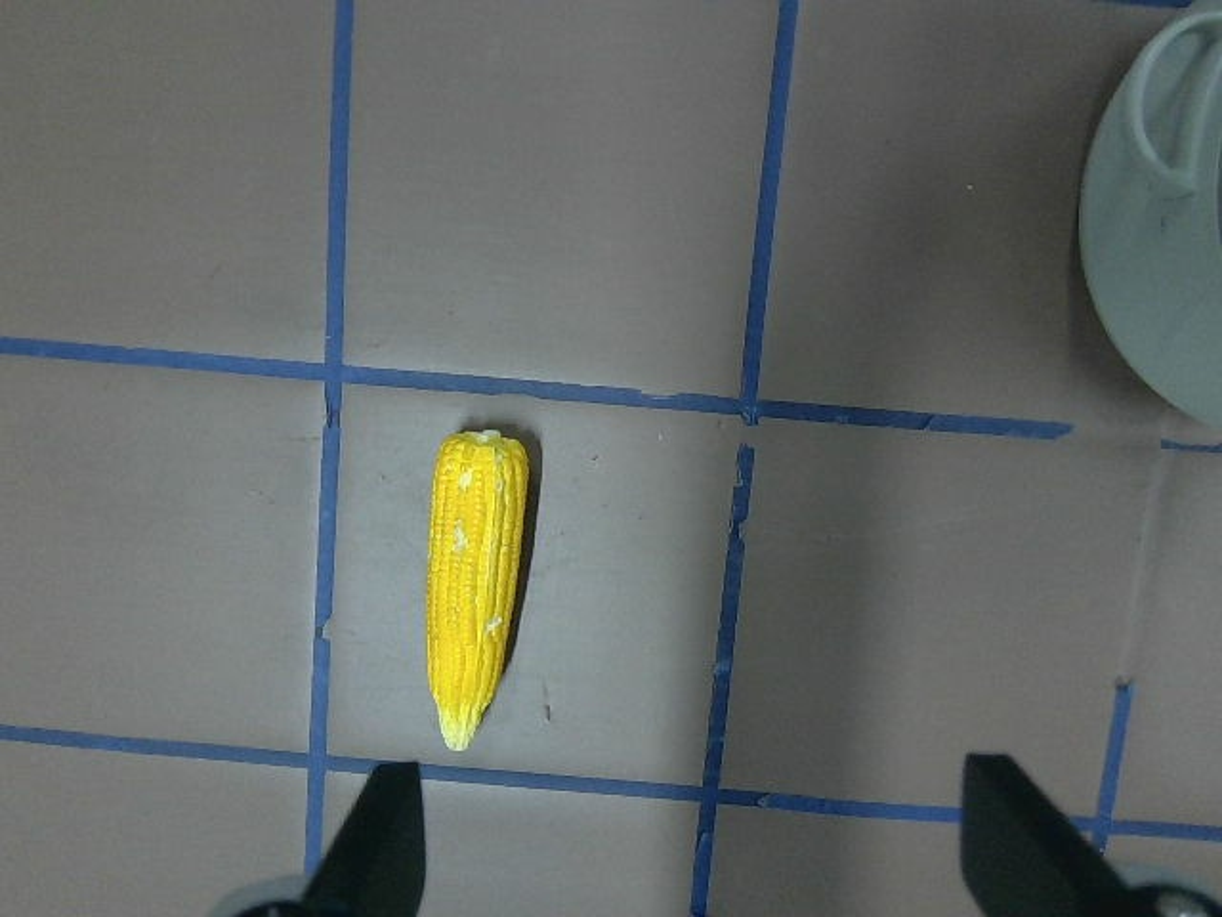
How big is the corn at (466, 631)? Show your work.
Physical size: about 17.8 cm
Endpoints: (456, 750), (484, 432)
Apparent size = sqrt((484 - 456)^2 + (750 - 432)^2) = 319 px
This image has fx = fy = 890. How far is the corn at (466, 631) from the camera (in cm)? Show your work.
Distance from the camera = focal length * physical size / apparent size = 890 * 17.8 / 319 = 49.7 cm
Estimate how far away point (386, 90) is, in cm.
47.2
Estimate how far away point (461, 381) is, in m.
0.496
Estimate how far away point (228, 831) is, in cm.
53.7
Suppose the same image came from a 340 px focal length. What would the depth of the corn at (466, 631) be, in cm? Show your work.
Distance from the camera = focal length * physical size / apparent size = 340 * 17.8 / 319 = 19.0 cm
